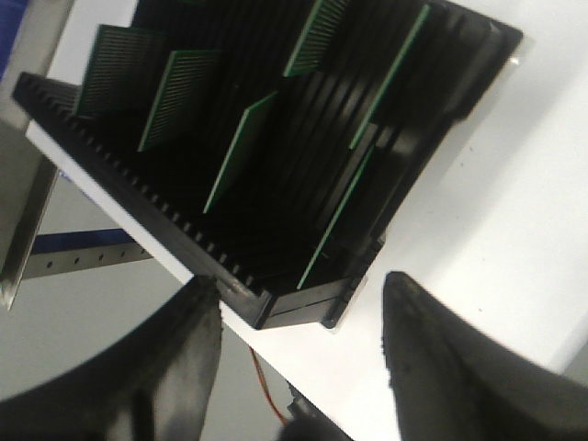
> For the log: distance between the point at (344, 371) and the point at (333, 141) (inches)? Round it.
The direct distance between the point at (344, 371) and the point at (333, 141) works out to 6 inches.
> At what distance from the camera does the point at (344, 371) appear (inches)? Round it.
From the look of it, the point at (344, 371) is 12 inches from the camera.
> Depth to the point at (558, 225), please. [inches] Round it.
The point at (558, 225) lies at roughly 9 inches from the camera.
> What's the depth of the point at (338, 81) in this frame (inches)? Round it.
The photo places the point at (338, 81) at a depth of 10 inches.
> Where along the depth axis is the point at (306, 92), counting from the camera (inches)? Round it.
The point at (306, 92) has a depth from the camera of 11 inches.
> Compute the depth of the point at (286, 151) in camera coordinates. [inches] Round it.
The camera's distance to the point at (286, 151) comes out to 11 inches.
